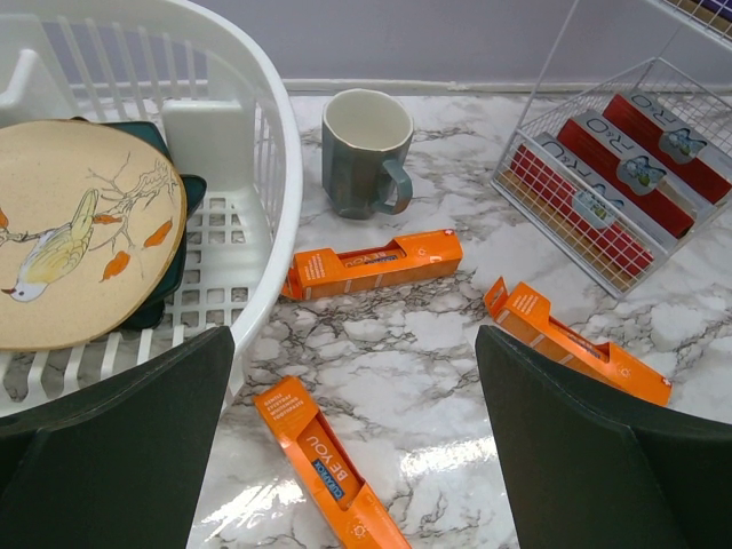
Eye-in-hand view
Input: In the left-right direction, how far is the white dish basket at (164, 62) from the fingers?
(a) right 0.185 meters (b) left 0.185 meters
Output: b
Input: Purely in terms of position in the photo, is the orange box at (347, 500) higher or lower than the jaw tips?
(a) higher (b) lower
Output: b
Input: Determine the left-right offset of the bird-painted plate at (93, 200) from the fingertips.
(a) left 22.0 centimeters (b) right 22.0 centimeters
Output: a
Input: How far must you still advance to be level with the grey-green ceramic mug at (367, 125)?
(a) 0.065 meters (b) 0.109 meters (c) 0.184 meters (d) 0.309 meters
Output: d
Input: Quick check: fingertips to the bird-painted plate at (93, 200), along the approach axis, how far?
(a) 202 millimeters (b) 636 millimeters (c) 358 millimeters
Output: a
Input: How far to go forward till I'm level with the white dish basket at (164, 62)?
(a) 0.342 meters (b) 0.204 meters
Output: a
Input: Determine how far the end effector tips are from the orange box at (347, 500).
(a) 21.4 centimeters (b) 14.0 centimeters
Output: a
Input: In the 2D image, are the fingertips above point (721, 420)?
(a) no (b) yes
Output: b
